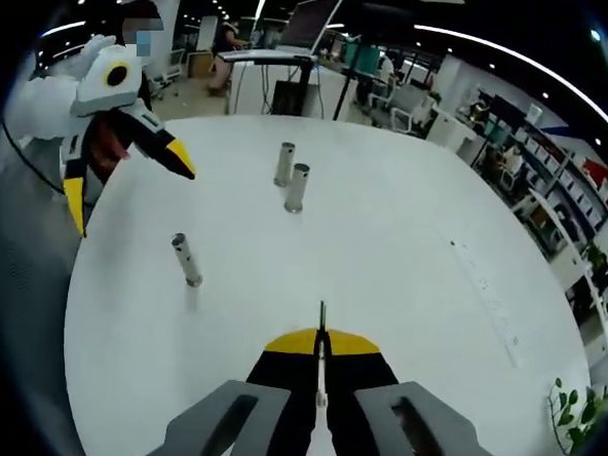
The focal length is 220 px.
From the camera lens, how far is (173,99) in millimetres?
2508

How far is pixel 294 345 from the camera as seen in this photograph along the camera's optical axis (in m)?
0.09

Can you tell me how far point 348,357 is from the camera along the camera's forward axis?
0.244ft

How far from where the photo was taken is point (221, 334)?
0.554ft

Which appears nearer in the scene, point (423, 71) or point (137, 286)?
point (137, 286)

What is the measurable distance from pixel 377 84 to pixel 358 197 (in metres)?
3.50

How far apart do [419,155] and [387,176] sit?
0.28 metres

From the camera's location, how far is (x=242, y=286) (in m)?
0.21

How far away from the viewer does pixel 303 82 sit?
2.258 feet

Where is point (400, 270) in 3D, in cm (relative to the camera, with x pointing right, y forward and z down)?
(12.4, 25.9, 5.5)

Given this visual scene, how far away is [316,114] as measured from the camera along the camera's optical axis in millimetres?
1805

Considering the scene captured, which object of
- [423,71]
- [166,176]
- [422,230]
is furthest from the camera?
[423,71]

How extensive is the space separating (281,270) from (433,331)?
193mm

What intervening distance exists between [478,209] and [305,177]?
518mm

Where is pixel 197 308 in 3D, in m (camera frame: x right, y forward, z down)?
(-0.102, 0.180, 0.075)

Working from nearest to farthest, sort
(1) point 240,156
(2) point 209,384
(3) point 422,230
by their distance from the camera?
(2) point 209,384, (3) point 422,230, (1) point 240,156

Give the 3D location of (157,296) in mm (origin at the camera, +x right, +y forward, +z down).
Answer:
(-148, 175, 67)

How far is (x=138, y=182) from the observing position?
27.5 cm

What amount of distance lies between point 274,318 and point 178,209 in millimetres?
190

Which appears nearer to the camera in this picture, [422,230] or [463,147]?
[422,230]

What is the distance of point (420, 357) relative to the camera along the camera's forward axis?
17.9cm

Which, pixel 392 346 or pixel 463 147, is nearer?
pixel 392 346

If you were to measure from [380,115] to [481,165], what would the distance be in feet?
7.62
